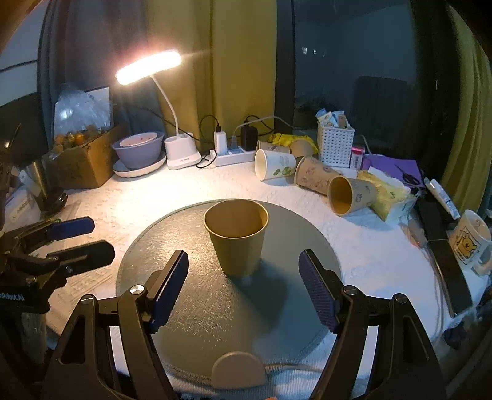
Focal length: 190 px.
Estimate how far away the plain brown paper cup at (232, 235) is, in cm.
23.8
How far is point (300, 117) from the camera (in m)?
0.60
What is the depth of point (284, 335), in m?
0.16
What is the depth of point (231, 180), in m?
0.46
